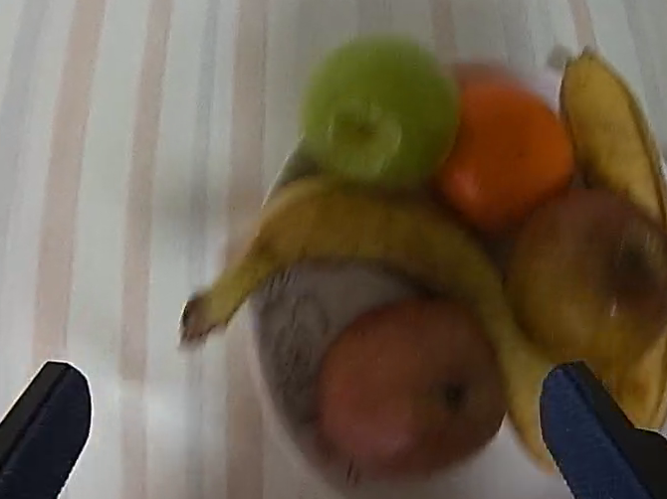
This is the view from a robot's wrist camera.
Right or left: which way would the orange located at column 509, row 160 need to move to be horizontally centred in the frame?
A. right
B. left
B

Horizontal position check: is the orange located at column 509, row 160 right or left of the green apple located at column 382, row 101 in the image?
A. left
B. right
B

What horizontal direction, left or right, takes the orange located at column 509, row 160 to the yellow banana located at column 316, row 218 in this picture?
A. right
B. left
B

if the fingers only open to 12 cm, is the green apple too wide for them?
A. No
B. Yes
A

Considering only the image's vertical axis, to reach the yellow banana, which way does the green apple need to move?
A. up
B. down
B

